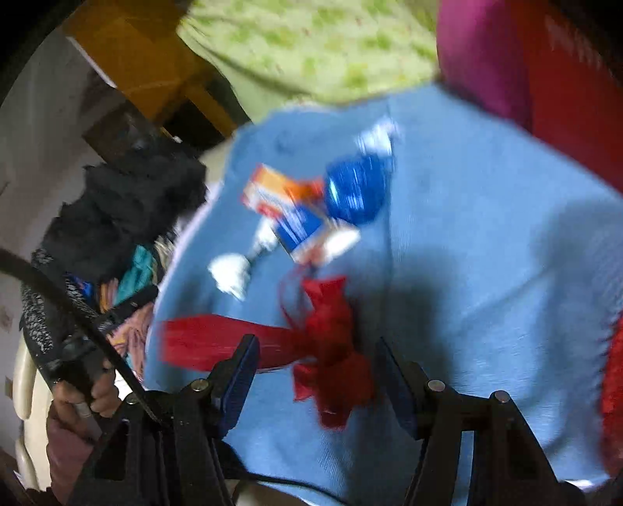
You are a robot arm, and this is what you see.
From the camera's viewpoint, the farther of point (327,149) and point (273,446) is point (327,149).
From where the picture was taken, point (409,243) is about 7.8 in away.
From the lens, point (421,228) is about 7.9 in away.
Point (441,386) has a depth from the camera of 2.8 in.
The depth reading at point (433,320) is 6.0 in.
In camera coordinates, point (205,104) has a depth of 30.2 in.
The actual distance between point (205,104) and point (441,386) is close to 46.0 in.
